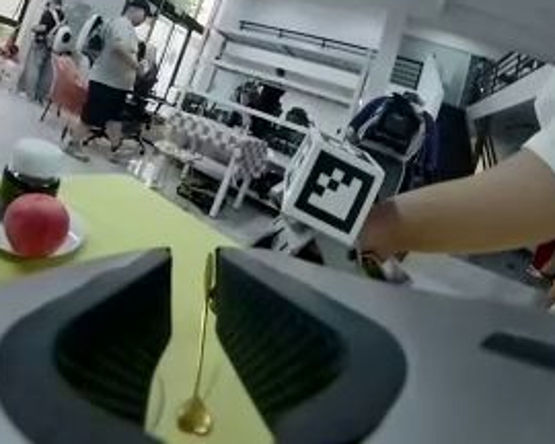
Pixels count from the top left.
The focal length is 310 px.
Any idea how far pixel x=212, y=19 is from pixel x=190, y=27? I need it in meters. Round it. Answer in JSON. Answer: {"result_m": 0.3}
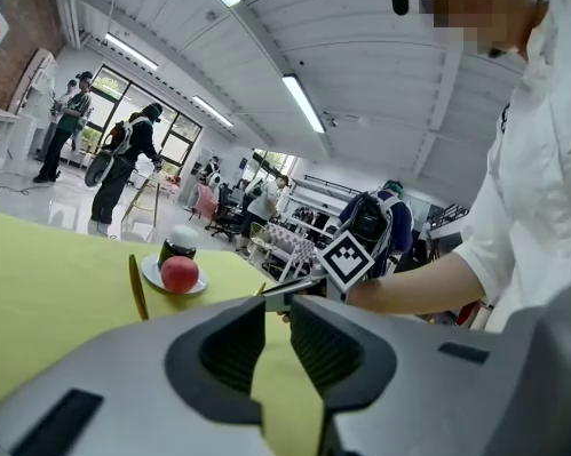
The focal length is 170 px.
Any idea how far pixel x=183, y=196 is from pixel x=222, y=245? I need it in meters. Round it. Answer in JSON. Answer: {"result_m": 2.2}
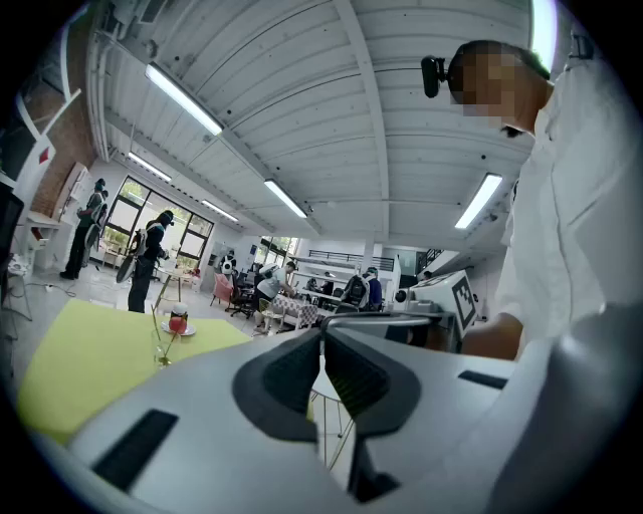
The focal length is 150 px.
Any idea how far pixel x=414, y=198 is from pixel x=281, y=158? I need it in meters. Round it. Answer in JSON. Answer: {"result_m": 2.1}
